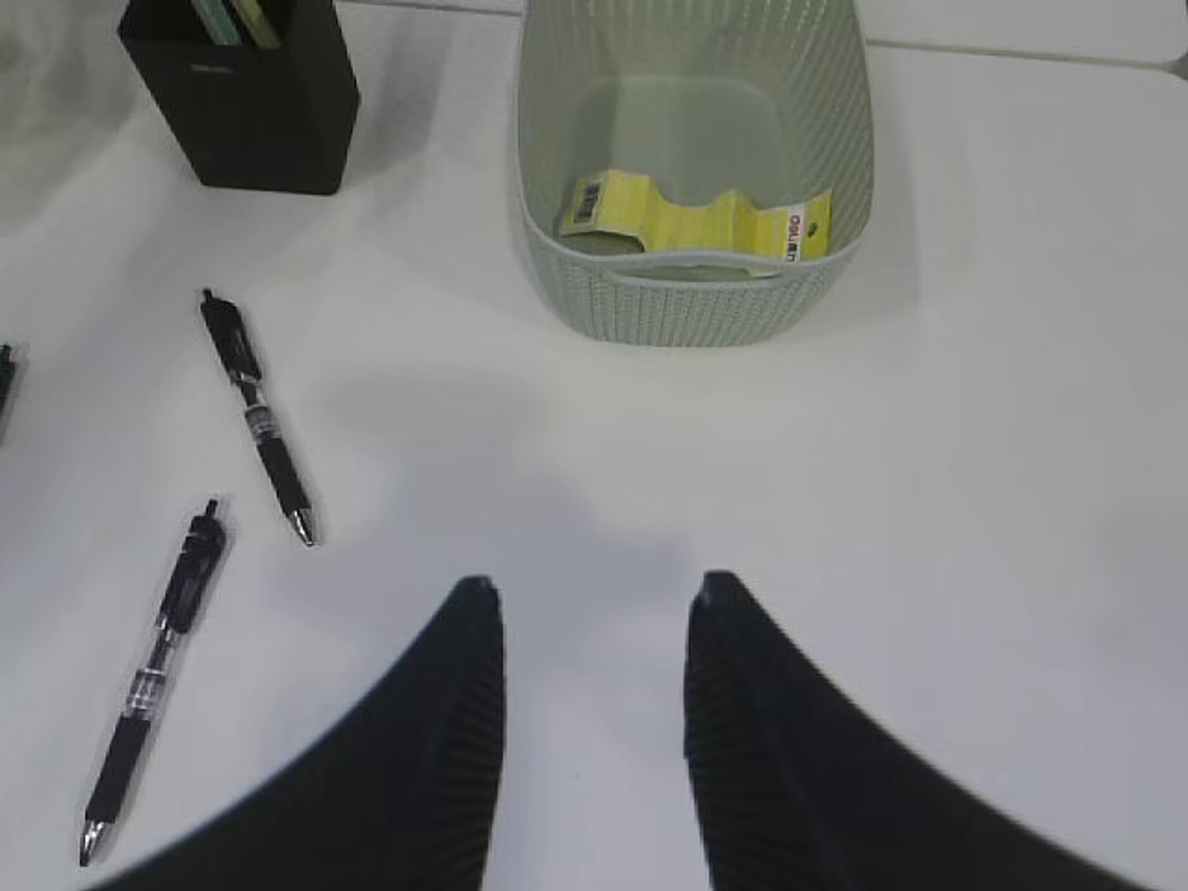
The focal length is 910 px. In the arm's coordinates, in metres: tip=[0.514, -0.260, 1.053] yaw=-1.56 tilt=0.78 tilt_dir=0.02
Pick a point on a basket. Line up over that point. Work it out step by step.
Basket: pixel (695, 166)
Where the gripper would land: (583, 700)
Error right in the picture ≈ 0.062 m
Error up in the picture ≈ 0.278 m
Picture right, in the arm's axes = (cos(yaw), sin(yaw)) = (cos(-1.56), sin(-1.56)) = (0.011, -1.000)
Picture up, in the arm's axes = (-sin(yaw), cos(yaw)) = (1.000, 0.011)
Move = error right * picture right + error up * picture up = 0.062 * (0.011, -1.000) + 0.278 * (1.000, 0.011) = (0.279, -0.059) m
Target = tip + move = (0.514, -0.260) + (0.279, -0.059) = (0.793, -0.319) m
Length of the move = sqrt(0.279^2 + (-0.059)^2) = 0.285 m
Lined up before moving (within 0.02 m)? 0.285 >= 0.02, so no
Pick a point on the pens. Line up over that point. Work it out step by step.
Pens: pixel (158, 680)
Where the gripper would land: (583, 700)
Error right in the picture ≈ -0.172 m
Error up in the picture ≈ 0.010 m
Picture right, in the arm's axes = (cos(yaw), sin(yaw)) = (cos(-1.56), sin(-1.56)) = (0.011, -1.000)
Picture up, in the arm's axes = (-sin(yaw), cos(yaw)) = (1.000, 0.011)
Move = error right * picture right + error up * picture up = -0.172 * (0.011, -1.000) + 0.010 * (1.000, 0.011) = (0.008, 0.172) m
Target = tip + move = (0.514, -0.260) + (0.008, 0.172) = (0.522, -0.088) m
Length of the move = sqrt(0.008^2 + 0.172^2) = 0.172 m
Lined up before moving (within 0.02 m)? 0.172 >= 0.02, so no
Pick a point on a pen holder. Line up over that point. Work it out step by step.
Pen holder: pixel (242, 95)
Where the gripper would land: (583, 700)
Error right in the picture ≈ -0.157 m
Error up in the picture ≈ 0.266 m
Picture right, in the arm's axes = (cos(yaw), sin(yaw)) = (cos(-1.56), sin(-1.56)) = (0.011, -1.000)
Picture up, in the arm's axes = (-sin(yaw), cos(yaw)) = (1.000, 0.011)
Move = error right * picture right + error up * picture up = -0.157 * (0.011, -1.000) + 0.266 * (1.000, 0.011) = (0.264, 0.160) m
Target = tip + move = (0.514, -0.260) + (0.264, 0.160) = (0.778, -0.100) m
Length of the move = sqrt(0.264^2 + 0.160^2) = 0.309 m
Lined up before moving (within 0.02 m)? 0.309 >= 0.02, so no
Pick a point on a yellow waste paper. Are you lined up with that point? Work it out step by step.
Yellow waste paper: pixel (695, 218)
Where the gripper would land: (583, 700)
Error right in the picture ≈ 0.060 m
Error up in the picture ≈ 0.240 m
Picture right, in the arm's axes = (cos(yaw), sin(yaw)) = (cos(-1.56), sin(-1.56)) = (0.011, -1.000)
Picture up, in the arm's axes = (-sin(yaw), cos(yaw)) = (1.000, 0.011)
Move = error right * picture right + error up * picture up = 0.060 * (0.011, -1.000) + 0.240 * (1.000, 0.011) = (0.241, -0.057) m
Target = tip + move = (0.514, -0.260) + (0.241, -0.057) = (0.755, -0.317) m
Length of the move = sqrt(0.241^2 + (-0.057)^2) = 0.248 m
Lined up (within 0.02 m)? 0.248 >= 0.02, so no
